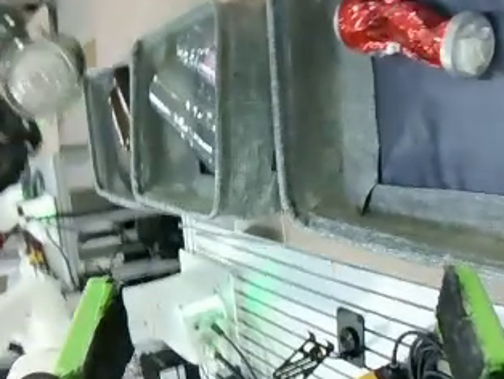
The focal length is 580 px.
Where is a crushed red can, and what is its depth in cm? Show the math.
Position in the image: (382, 23)
Opposite edges: (409, 56), (422, 3)
Apparent size = √((422 − 409)² + (56 − 3)²) = 55 px
Actual size ≈ 4.1 cm
Depth = focal length × actual size / apparent size = 580 × 4.1 / 55 = 43.2 cm
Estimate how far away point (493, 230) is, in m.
0.405
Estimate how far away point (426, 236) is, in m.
0.432
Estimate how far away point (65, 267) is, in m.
2.365
